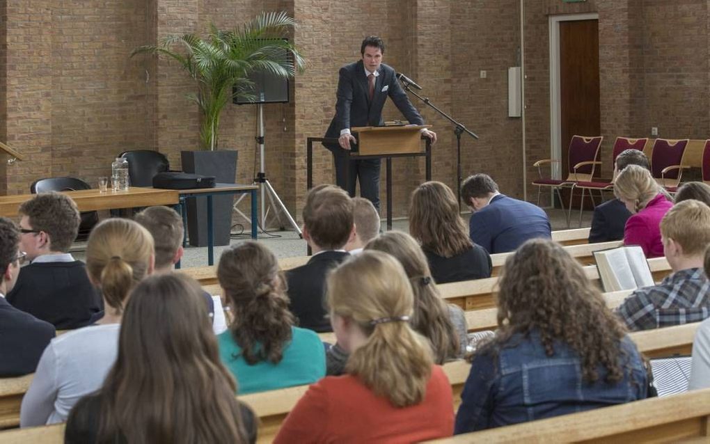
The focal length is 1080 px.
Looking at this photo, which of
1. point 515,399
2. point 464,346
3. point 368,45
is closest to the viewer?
point 515,399

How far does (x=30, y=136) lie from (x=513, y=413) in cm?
920

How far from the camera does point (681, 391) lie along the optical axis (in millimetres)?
3393

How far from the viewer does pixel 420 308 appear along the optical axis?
326cm

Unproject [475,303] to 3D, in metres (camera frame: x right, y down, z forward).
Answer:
(0.53, 0.36, 4.78)

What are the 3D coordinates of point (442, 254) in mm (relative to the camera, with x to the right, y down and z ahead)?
(393, 146, 4879)

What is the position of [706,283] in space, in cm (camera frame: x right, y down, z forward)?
(126, 22, 390)

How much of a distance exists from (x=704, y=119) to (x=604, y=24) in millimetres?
1781

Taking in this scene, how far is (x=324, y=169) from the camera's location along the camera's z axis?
13.0m

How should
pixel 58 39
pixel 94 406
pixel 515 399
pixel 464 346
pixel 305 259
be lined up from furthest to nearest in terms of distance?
pixel 58 39 > pixel 305 259 > pixel 464 346 > pixel 515 399 > pixel 94 406

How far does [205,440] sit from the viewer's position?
214 cm

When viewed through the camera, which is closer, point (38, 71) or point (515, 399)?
point (515, 399)

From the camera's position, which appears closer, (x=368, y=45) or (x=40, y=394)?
(x=40, y=394)

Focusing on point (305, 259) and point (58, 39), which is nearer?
point (305, 259)

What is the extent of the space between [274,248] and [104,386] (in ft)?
29.8

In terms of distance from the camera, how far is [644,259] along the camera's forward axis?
4930 mm

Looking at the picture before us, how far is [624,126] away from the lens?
44.5 feet

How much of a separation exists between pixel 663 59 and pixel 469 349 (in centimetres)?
1060

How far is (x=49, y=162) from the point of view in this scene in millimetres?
11281

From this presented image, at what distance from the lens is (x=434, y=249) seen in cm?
487

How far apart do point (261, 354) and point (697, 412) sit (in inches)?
46.2

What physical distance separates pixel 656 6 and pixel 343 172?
19.8ft

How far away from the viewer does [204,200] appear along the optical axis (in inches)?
452
